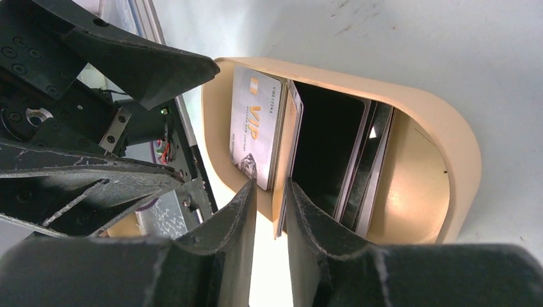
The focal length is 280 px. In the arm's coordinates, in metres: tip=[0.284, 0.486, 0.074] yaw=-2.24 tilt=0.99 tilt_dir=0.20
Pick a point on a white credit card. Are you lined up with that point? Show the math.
White credit card: at (257, 91)
Going straight down, the gripper lands at: (317, 168)
Error right in the picture: about -0.049 m
Error up in the picture: about 0.044 m
Picture right, in the arm's axes = (cos(yaw), sin(yaw)) = (cos(-2.24), sin(-2.24)) = (-0.620, -0.784)
Picture up, in the arm's axes = (-sin(yaw), cos(yaw)) = (0.784, -0.620)
Move = error right * picture right + error up * picture up = -0.049 * (-0.620, -0.784) + 0.044 * (0.784, -0.620) = (0.065, 0.011) m
New position = tip + move = (0.284, 0.486) + (0.065, 0.011) = (0.349, 0.497) m
Length of the move = sqrt(0.065^2 + 0.011^2) = 0.066 m
Lined up (within 0.02 m)? 0.066 >= 0.02, so no
